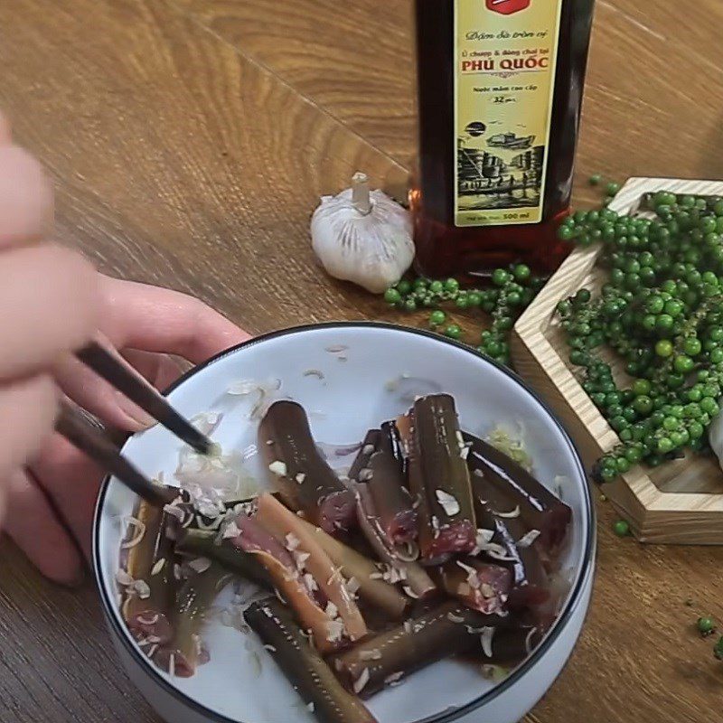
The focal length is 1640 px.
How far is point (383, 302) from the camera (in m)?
0.801
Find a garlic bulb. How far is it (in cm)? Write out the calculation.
Pixel: (362, 236)
Opposite edges: (333, 196), (396, 282)
Size in pixels = √((396 − 333)² + (282 − 196)²) = 107 px
Physical size ≈ 5.2 cm
Distance = focal length × physical size ÷ size in pixels = 1640 × 5.2 ÷ 107 = 79.7 cm
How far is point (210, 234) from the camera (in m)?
0.828
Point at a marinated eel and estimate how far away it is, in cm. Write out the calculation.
Pixel: (413, 647)
Opposite edges: (339, 676), (505, 618)
Size in pixels = √((505 − 339)² + (676 − 618)²) = 176 px
Physical size ≈ 6.8 cm
Distance = focal length × physical size ÷ size in pixels = 1640 × 6.8 ÷ 176 = 63.4 cm
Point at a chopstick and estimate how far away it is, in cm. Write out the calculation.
Pixel: (143, 394)
Opposite edges: (85, 347), (210, 450)
Size in pixels = √((210 − 85)² + (450 − 347)²) = 162 px
Physical size ≈ 6.1 cm
Distance = focal length × physical size ÷ size in pixels = 1640 × 6.1 ÷ 162 = 61.8 cm
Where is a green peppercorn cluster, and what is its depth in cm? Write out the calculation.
Pixel: (458, 298)
Opposite edges: (384, 298), (527, 305)
Size in pixels = √((527 − 384)² + (305 − 298)²) = 143 px
Physical size ≈ 6.8 cm
Distance = focal length × physical size ÷ size in pixels = 1640 × 6.8 ÷ 143 = 78.0 cm
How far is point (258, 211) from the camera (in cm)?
83.7
